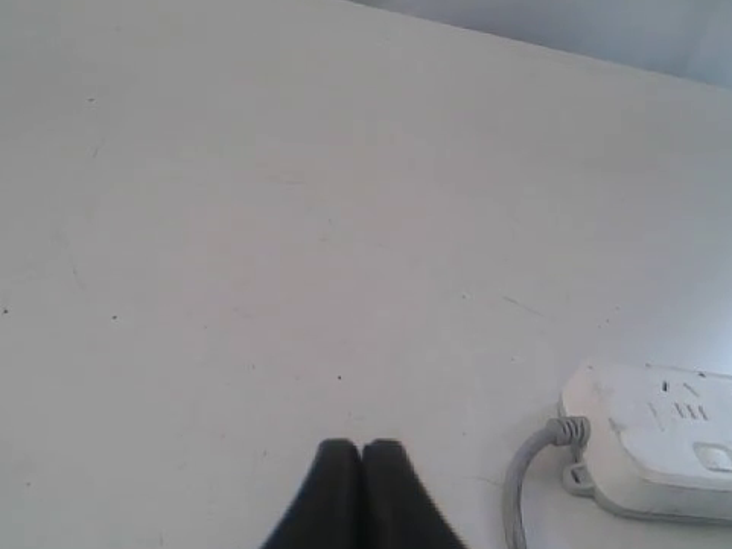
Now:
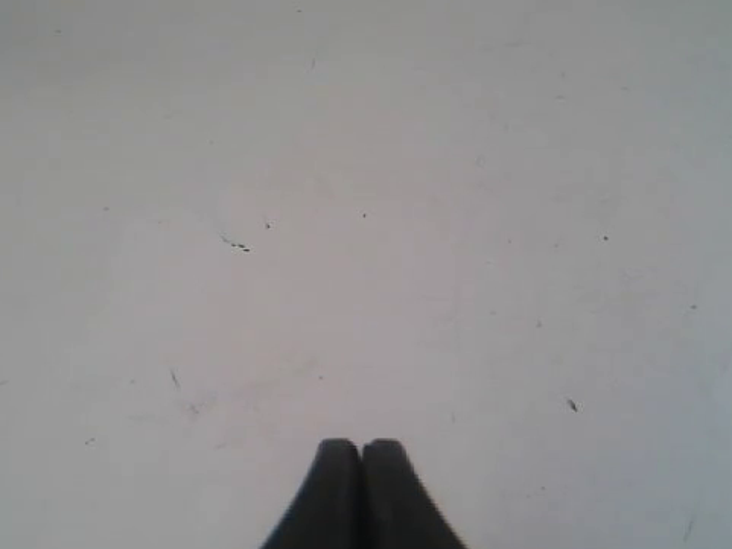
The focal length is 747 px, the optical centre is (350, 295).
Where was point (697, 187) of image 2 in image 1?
[413, 356]
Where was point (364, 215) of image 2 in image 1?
[110, 329]
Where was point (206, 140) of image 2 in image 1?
out of view
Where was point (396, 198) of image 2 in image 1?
[147, 317]
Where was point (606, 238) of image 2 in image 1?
[332, 388]
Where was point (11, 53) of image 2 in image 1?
out of view
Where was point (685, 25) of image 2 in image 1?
[428, 211]
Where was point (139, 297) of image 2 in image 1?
out of view
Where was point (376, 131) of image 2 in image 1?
[141, 247]
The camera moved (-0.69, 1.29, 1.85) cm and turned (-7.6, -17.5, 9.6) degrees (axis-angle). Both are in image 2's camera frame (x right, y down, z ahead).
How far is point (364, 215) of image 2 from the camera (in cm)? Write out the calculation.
In image 1: (110, 329)
Lens distortion: small
Corrected for the turn = (110, 329) rotated by (7.6, 17.5, -9.6) degrees = (346, 249)
Shift in y = 249 - 215 = 34 px
Pixels from centre = 249 - 295 = -46 px
Depth = (focal length * move down - pixels from centre * move ahead) / shift = (747 * 1.29 - (-46) * 1.85) / 34 = (963.63 - (-85.1)) / 34 = 1048.73 / 34 = 30.8 cm
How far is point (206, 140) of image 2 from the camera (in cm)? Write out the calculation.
In image 1: out of view, so can't triangulate
Estimated depth ~ 35.4 cm
